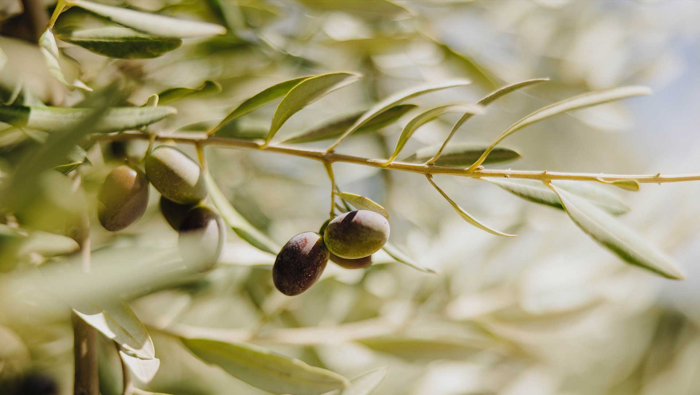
Not the length, the width: how wide is the ripening olive at 356,234? Give it in cm. Leave out the unit.
=> 1.4
length the ripening olive at 356,234 please
Give it in cm. Leave out the unit.
=> 2.0
the dark purple olive at 299,263 how wide
Give it in cm. Leave out the unit.
=> 1.4
i need the depth for the dark purple olive at 299,263
Give it in cm. Leave out the unit.
=> 16.7
